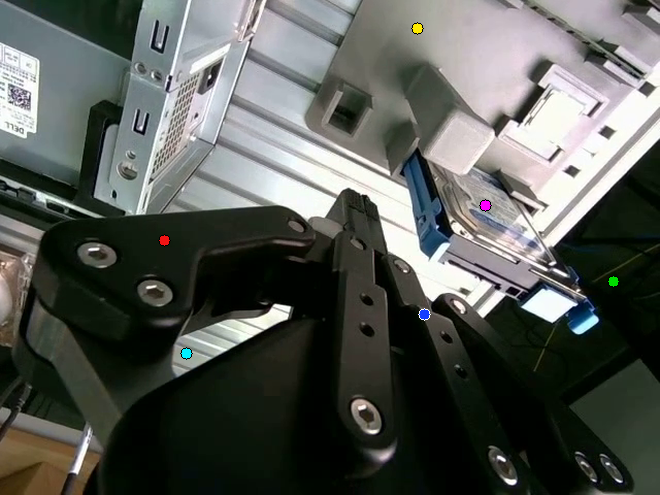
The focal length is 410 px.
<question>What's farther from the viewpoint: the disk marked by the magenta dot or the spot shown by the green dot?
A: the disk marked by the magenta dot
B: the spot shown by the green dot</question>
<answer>B: the spot shown by the green dot</answer>
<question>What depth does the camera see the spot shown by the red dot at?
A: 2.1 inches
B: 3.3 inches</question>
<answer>B: 3.3 inches</answer>
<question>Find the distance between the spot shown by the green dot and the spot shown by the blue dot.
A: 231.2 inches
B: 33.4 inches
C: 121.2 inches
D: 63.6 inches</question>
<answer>D: 63.6 inches</answer>
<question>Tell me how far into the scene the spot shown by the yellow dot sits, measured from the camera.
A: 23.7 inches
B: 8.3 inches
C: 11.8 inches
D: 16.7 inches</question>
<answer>C: 11.8 inches</answer>
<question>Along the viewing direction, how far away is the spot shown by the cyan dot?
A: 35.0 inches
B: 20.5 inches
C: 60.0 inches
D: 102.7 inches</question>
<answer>B: 20.5 inches</answer>
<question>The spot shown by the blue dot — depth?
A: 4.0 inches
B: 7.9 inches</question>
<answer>A: 4.0 inches</answer>
